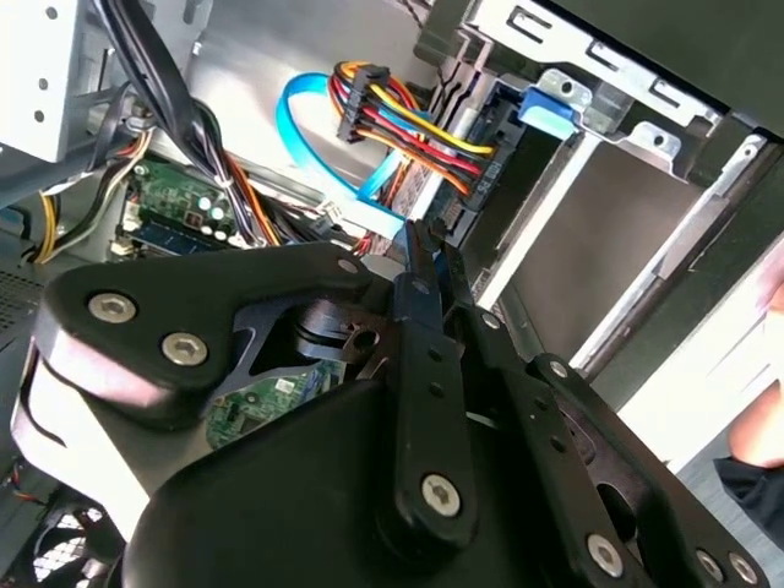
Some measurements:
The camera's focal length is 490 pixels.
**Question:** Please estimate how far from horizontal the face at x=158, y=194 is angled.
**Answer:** 1 deg

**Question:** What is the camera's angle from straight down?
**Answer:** 28 deg

